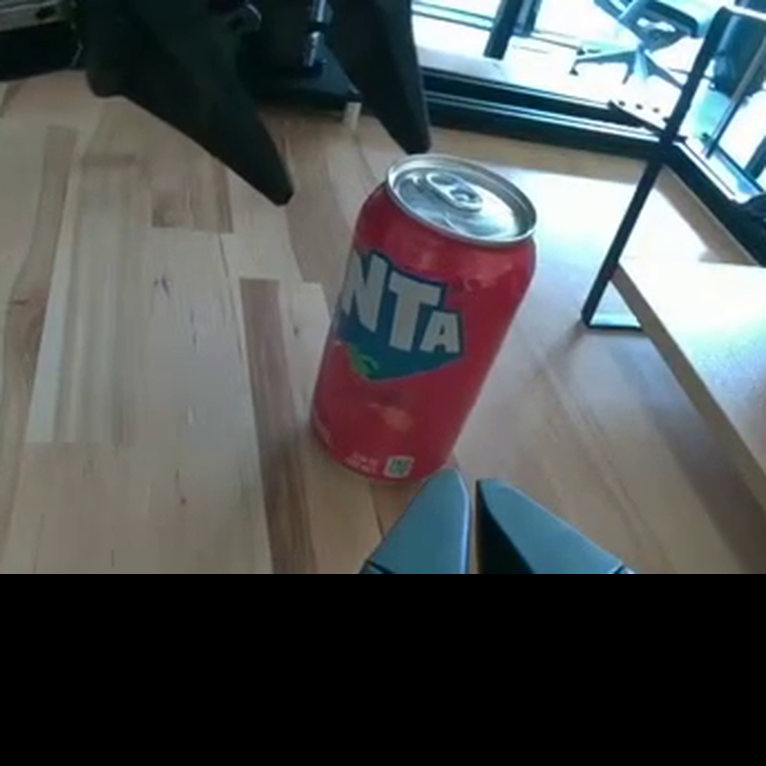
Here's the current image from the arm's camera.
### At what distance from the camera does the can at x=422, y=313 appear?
9.8 inches.

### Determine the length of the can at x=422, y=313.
5.2 inches.

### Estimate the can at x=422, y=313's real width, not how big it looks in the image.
2.5 inches.

